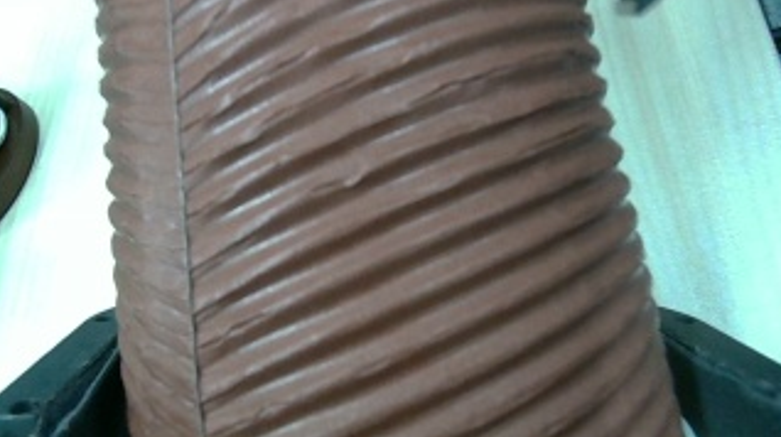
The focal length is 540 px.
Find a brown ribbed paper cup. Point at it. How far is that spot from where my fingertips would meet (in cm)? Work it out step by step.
Where the fingertips would meet: at (386, 323), depth ~ 11.4 cm
Brown ribbed paper cup: at (404, 411), depth ~ 5.2 cm
Ahead = object depth - fingertip depth = 5.2 - 11.4 = -6.2 cm
Right of the fingertips ~ -0.3 cm
Down from the fingertips ~ 0.5 cm
Straight-line distance = sqrt(ahead**2 + right**2 + down**2) = sqrt((-6.2)**2 + (-0.3)**2 + 0.5**2) = 6.2 cm
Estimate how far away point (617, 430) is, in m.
0.06
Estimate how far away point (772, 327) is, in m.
0.14
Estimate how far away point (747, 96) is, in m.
0.16
